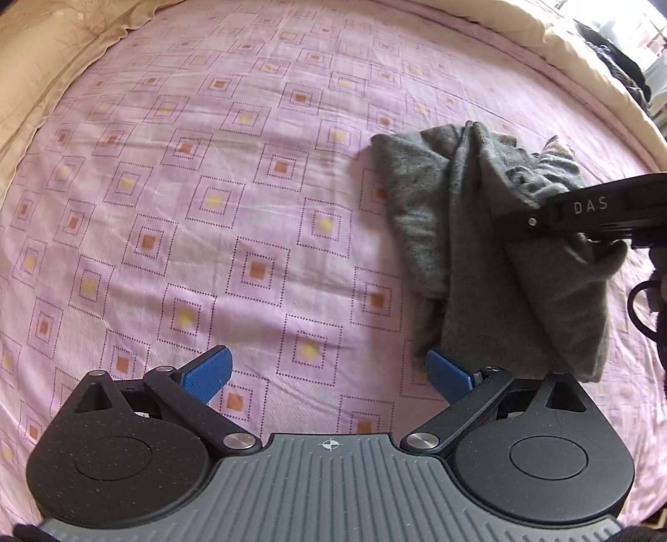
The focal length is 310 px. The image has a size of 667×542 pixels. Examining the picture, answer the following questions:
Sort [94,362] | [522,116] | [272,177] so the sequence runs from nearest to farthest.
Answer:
[94,362] < [272,177] < [522,116]

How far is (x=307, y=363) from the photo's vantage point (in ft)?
0.610

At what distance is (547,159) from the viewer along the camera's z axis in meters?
0.235

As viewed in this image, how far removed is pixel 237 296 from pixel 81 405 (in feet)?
0.423

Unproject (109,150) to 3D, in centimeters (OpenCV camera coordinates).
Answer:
(-19.3, -11.3, 20.2)

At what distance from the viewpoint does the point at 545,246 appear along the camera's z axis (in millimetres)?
167

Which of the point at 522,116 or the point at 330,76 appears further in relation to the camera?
the point at 522,116

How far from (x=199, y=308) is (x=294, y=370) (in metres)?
0.071

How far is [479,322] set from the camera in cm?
19.0

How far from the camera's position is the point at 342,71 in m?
0.278

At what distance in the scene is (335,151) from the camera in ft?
0.774

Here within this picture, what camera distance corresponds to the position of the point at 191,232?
0.195 m

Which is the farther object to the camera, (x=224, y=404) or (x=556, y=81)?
(x=556, y=81)

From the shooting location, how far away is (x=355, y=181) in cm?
23.1

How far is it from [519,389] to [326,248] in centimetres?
15.5

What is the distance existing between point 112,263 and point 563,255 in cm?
30.3

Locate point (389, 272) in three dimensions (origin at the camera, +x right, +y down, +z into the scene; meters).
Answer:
(0.042, -0.005, 0.213)
